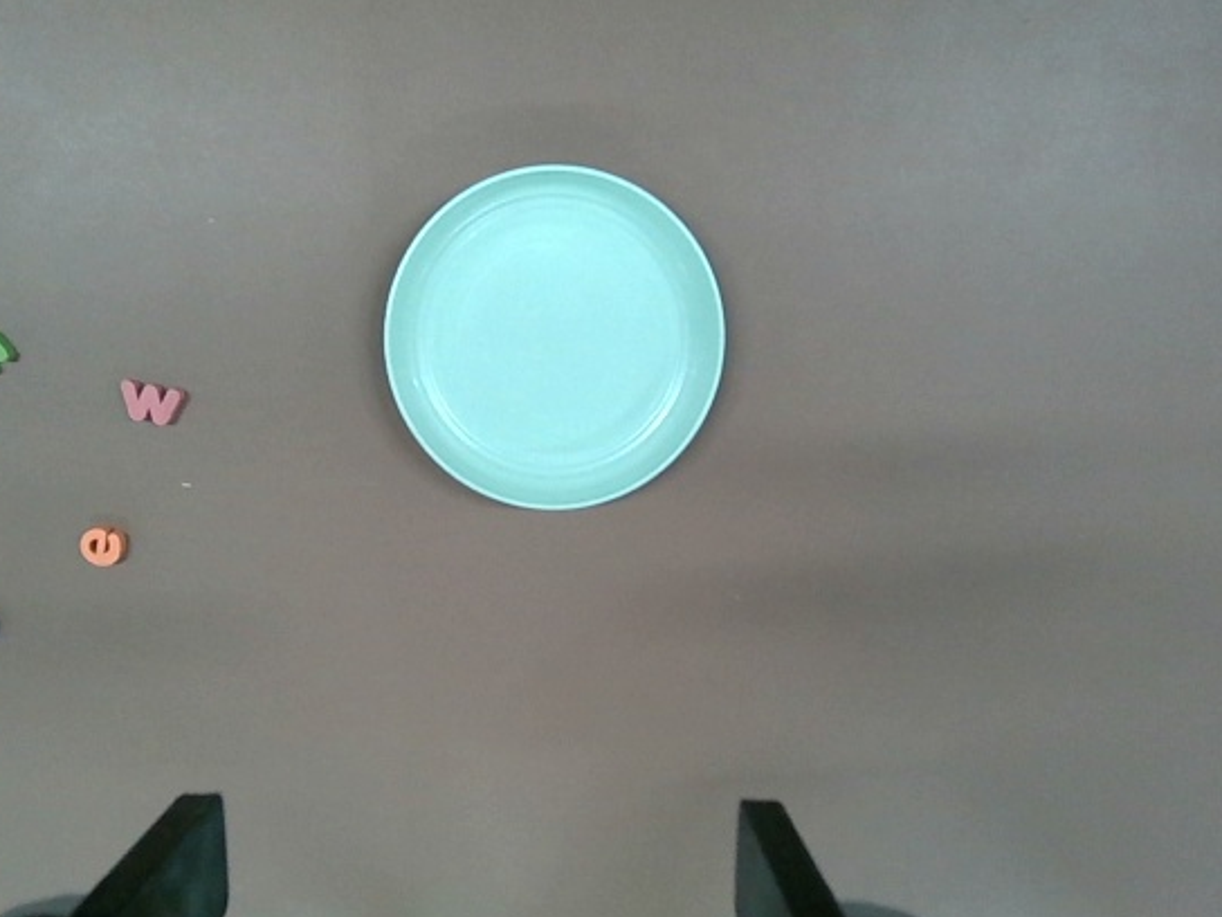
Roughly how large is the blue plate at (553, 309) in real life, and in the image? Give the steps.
Actual size ≈ 19.8 cm
Opposite edges: (554, 167), (554, 509)
Size in pixels = 509 − 167 = 342 px
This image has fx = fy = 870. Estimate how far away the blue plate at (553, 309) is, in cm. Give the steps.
Depth = focal length × actual size ÷ size in pixels = 870 × 19.8 ÷ 342 = 50.4 cm
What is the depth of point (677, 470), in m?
0.553
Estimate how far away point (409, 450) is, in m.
0.548
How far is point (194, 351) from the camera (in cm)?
52.8
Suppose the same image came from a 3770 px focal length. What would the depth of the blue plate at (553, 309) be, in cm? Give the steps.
Depth = focal length × actual size ÷ size in pixels = 3770 × 19.8 ÷ 342 = 218.3 cm
